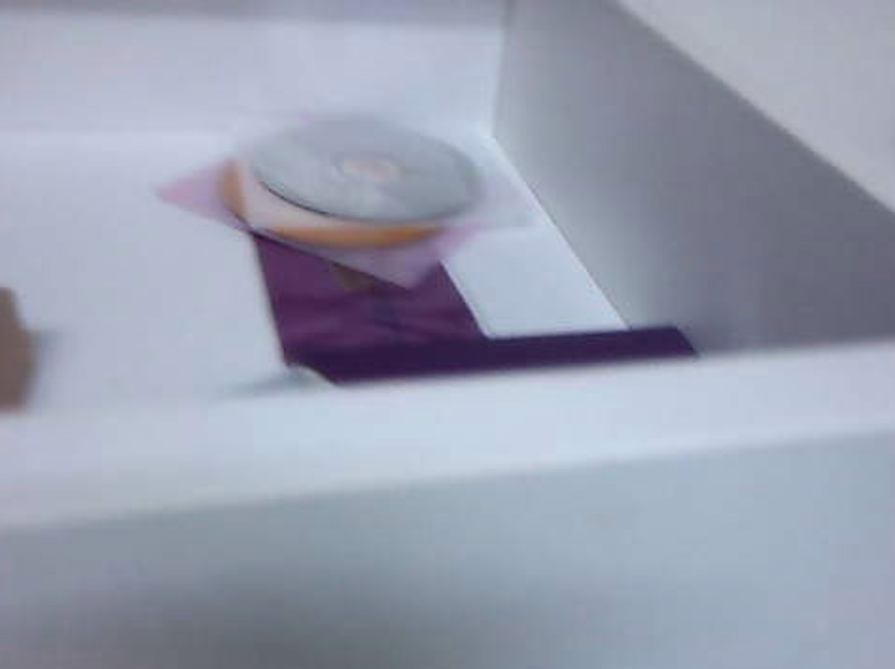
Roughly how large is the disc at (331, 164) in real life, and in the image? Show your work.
Physical size ≈ 12.1 cm
Opposite edges: (251, 152), (478, 187)
Size in the image = √((478 - 251)² + (187 - 152)²) = 230 px
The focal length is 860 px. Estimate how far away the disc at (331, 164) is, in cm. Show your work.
Depth = focal length · physical size / size in the image = 860 · 12.1 / 230 = 45.2 cm
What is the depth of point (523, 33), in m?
0.465
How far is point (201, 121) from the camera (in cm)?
47.1
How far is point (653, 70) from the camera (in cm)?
34.3
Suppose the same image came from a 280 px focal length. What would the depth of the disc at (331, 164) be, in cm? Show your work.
Depth = focal length · physical size / size in the image = 280 · 12.1 / 230 = 14.7 cm
